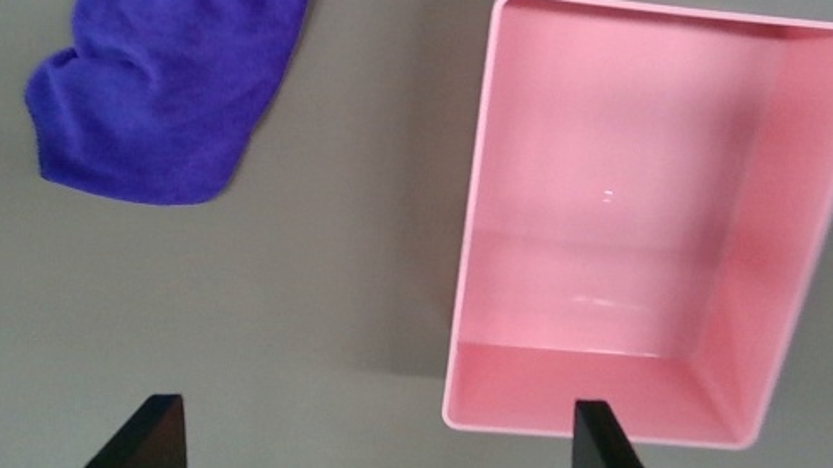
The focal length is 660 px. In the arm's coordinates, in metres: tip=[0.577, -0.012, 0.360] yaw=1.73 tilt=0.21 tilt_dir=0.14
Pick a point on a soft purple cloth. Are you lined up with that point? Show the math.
Soft purple cloth: at (145, 110)
Where the gripper would land: (411, 98)
Offset right in the picture ≈ -0.200 m
Offset up in the picture ≈ -0.002 m
Picture right, in the arm's axes = (cos(yaw), sin(yaw)) = (cos(1.73), sin(1.73)) = (-0.159, 0.987)
Picture up, in the arm's axes = (-sin(yaw), cos(yaw)) = (-0.987, -0.159)
Move = offset right * picture right + offset up * picture up = -0.200 * (-0.159, 0.987) + (-0.002) * (-0.987, -0.159) = (0.034, -0.197) m
Target = tip + move = (0.577, -0.012) + (0.034, -0.197) = (0.611, -0.209) m
Distance to move = sqrt(0.034^2 + (-0.197)^2) = 0.200 m
Lined up (within 0.02 m)? 0.200 >= 0.02, so no
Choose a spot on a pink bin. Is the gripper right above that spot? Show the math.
Pink bin: at (666, 147)
Where the gripper would land: (411, 98)
Offset right in the picture ≈ 0.202 m
Offset up in the picture ≈ -0.042 m
Picture right, in the arm's axes = (cos(yaw), sin(yaw)) = (cos(1.73), sin(1.73)) = (-0.159, 0.987)
Picture up, in the arm's axes = (-sin(yaw), cos(yaw)) = (-0.987, -0.159)
Move = offset right * picture right + offset up * picture up = 0.202 * (-0.159, 0.987) + (-0.042) * (-0.987, -0.159) = (0.009, 0.206) m
Target = tip + move = (0.577, -0.012) + (0.009, 0.206) = (0.586, 0.194) m
Distance to move = sqrt(0.009^2 + 0.206^2) = 0.206 m
Lined up (within 0.02 m)? 0.206 >= 0.02, so no
